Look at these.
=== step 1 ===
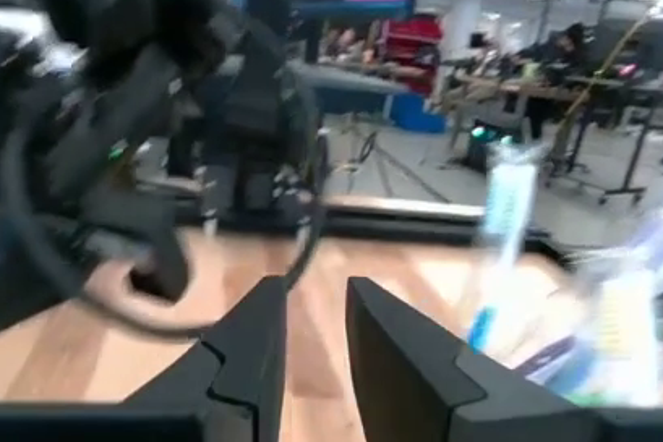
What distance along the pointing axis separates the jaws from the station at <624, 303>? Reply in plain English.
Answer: The gripper's remaining advance to be level with the station at <624, 303> is 6.6 cm.
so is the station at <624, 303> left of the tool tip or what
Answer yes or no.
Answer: no
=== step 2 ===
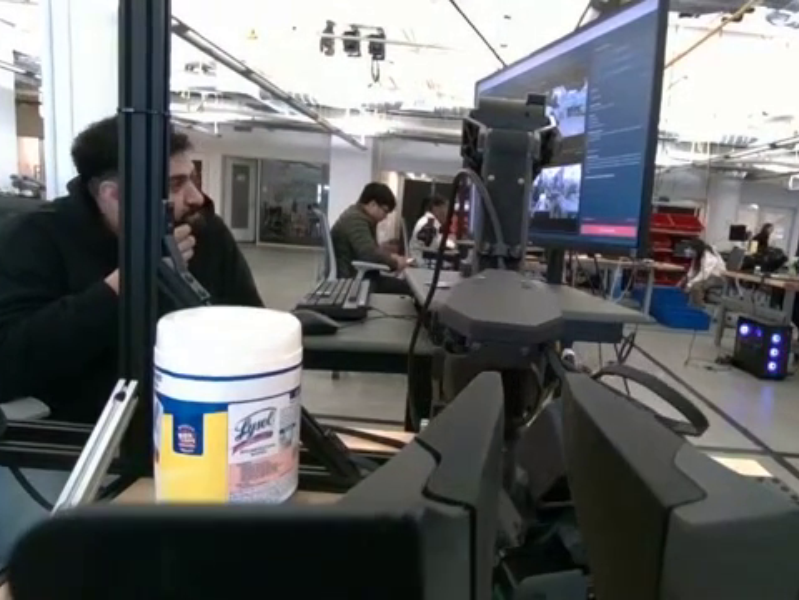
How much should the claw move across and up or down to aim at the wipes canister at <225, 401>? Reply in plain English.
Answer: To aim the arm at the wipes canister at <225, 401>, jog it 19.4 cm left and 14.6 cm down.
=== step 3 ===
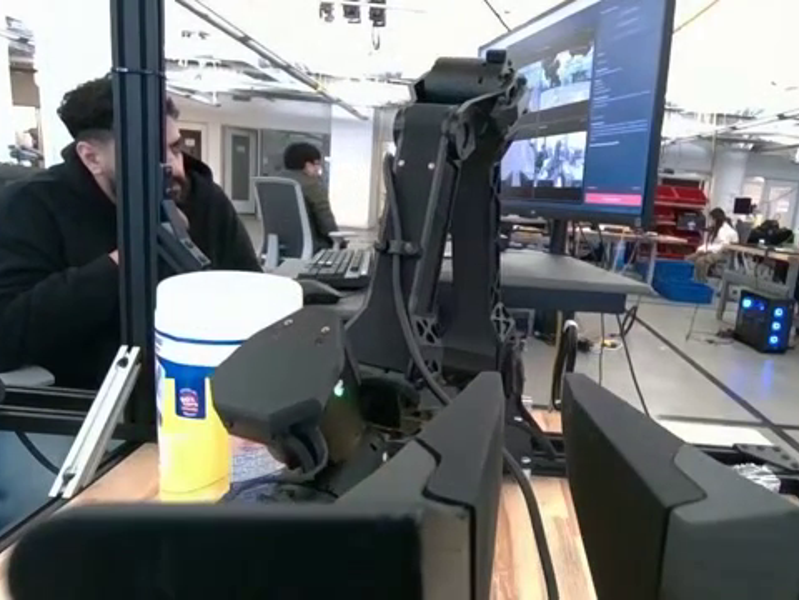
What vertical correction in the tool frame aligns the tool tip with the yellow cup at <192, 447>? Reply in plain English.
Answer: On the wrist cam picture, the yellow cup at <192, 447> is away from where the fingers aim, vertically, by 18.2 cm down.
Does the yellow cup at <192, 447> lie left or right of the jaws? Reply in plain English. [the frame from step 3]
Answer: The lateral correction needed for the yellow cup at <192, 447> is to the left.
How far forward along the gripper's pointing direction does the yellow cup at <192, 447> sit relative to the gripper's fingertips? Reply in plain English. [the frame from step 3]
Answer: Along the tool axis, the yellow cup at <192, 447> sits beyond the tool tip by 23.4 cm.
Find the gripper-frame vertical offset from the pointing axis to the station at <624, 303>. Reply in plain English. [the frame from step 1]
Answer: The up/down offset of the station at <624, 303> from the tool axis, in the gripper's own frame, is 4.1 cm down.
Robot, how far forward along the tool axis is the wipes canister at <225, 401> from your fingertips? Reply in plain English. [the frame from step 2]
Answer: Along where the gripper points, the separation between its tips and the wipes canister at <225, 401> is 24.0 cm.
